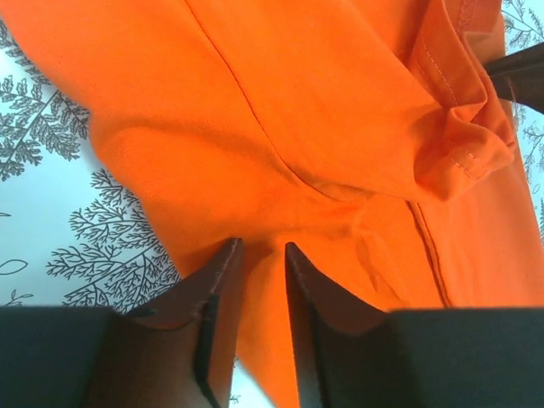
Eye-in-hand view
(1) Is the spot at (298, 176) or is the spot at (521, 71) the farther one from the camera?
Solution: The spot at (521, 71)
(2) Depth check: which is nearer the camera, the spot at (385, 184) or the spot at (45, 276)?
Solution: The spot at (45, 276)
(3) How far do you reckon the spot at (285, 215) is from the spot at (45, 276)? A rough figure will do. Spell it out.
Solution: Nine centimetres
